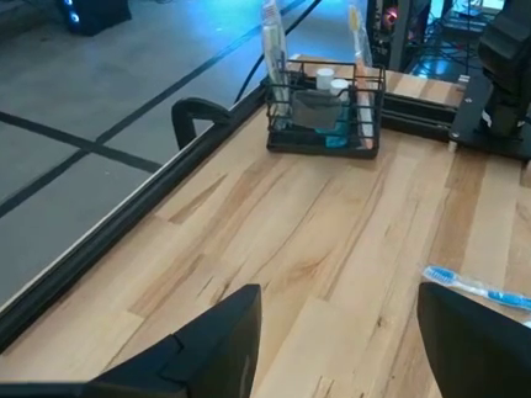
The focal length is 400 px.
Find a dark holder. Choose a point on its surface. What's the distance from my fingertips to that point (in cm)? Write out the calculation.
Where the fingertips would meet: at (345, 295), depth ≈ 11.0 cm
Dark holder: at (301, 112), depth ≈ 50.3 cm
Forward = object depth - fingertip depth = 50.3 - 11.0 = 39.3 cm
Right of the fingertips ≈ -1.9 cm
Down from the fingertips ≈ -16.1 cm
Straight-line distance = √(forward² + right² + down²) = √(39.3² + (-1.9)² + (-16.1)²) = 42.5 cm
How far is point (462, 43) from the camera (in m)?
2.423
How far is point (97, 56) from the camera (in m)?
2.787
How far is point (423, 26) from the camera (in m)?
2.431
